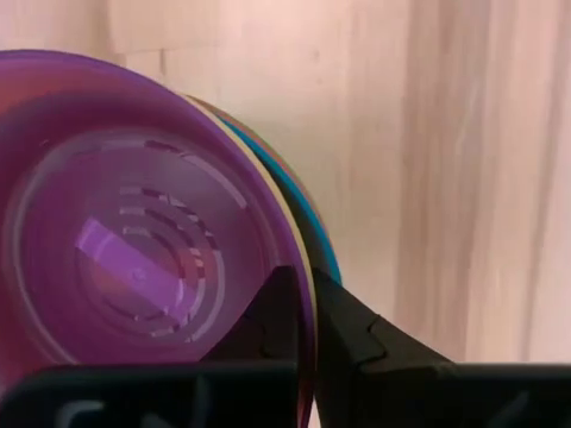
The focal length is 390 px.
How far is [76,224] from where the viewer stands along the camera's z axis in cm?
12.1

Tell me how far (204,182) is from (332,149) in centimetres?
5.0

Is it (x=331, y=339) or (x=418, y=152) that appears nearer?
(x=331, y=339)

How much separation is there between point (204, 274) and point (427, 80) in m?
0.099

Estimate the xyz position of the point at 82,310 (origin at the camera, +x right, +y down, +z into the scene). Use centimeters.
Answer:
(-6.9, 3.3, 12.7)

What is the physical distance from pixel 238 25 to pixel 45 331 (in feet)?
0.412

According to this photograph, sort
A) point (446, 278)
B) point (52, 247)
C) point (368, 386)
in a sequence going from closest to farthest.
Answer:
point (368, 386)
point (52, 247)
point (446, 278)

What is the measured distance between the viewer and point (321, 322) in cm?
8.1

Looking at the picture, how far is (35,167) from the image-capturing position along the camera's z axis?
4.56 inches

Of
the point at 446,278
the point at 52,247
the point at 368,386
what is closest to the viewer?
the point at 368,386

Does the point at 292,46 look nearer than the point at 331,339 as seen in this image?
No

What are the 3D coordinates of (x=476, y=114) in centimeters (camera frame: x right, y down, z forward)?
(6.4, -3.4, 13.2)

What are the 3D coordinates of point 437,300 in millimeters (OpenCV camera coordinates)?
(57, 32, 146)

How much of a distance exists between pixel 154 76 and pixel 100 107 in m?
0.044

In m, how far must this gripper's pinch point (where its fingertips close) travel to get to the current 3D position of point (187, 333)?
0.047

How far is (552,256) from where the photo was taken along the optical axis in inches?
5.46

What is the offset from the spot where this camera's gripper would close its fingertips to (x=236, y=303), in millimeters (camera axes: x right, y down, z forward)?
(-22, 10, 16)

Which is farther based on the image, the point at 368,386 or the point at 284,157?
the point at 284,157

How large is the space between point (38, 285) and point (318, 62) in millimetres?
122

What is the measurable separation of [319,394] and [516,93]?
115 millimetres

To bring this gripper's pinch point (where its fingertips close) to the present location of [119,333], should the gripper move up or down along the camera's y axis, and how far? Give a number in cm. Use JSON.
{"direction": "down", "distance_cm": 2.1}

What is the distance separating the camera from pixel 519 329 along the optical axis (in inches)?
5.72

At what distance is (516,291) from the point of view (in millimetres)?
143

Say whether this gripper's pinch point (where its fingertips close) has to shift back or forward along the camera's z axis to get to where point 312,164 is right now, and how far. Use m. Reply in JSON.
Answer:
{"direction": "forward", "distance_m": 0.032}

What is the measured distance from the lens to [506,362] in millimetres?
148

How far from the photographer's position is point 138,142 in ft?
0.371

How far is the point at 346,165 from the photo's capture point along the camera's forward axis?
0.140m
